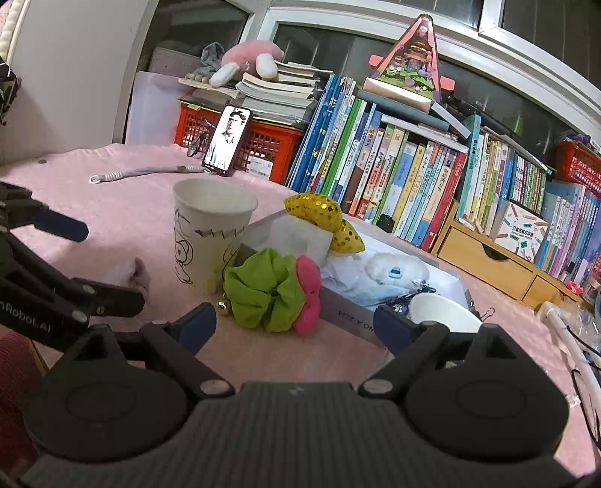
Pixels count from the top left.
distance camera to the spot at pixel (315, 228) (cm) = 32.9
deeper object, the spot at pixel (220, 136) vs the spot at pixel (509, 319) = spot at pixel (220, 136)
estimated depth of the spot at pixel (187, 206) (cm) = 19.8
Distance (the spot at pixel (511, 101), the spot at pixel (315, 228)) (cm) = 77.3
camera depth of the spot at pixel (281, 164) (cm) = 61.5
